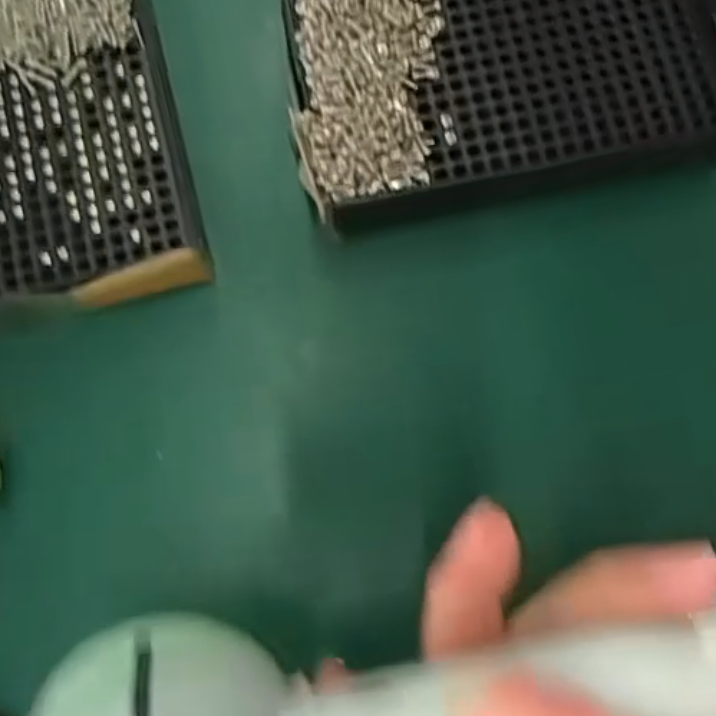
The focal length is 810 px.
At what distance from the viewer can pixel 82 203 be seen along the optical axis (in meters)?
0.261

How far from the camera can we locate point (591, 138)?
268 millimetres

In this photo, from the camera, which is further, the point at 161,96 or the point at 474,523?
the point at 161,96

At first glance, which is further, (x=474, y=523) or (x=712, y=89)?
(x=712, y=89)

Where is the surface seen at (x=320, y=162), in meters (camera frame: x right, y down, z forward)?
(-0.012, -0.062, 0.256)

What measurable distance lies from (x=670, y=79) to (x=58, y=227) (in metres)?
0.208

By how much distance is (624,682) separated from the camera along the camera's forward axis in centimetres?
17.1

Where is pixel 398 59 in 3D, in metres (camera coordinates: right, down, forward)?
(0.013, -0.099, 0.266)

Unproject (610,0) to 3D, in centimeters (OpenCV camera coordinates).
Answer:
(8.6, -12.2, 27.9)

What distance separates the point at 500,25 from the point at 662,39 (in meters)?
0.054

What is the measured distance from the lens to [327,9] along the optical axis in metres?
0.262

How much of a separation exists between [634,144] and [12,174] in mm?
206

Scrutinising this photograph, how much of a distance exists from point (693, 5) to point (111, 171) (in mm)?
205

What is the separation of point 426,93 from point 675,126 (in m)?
0.081

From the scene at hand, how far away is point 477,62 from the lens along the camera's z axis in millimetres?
274

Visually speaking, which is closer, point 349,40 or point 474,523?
point 474,523

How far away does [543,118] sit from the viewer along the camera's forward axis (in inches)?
10.59

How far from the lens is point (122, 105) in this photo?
10.58 inches

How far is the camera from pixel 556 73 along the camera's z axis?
27.3cm

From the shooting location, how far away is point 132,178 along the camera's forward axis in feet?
0.866

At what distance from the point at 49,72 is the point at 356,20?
107 millimetres
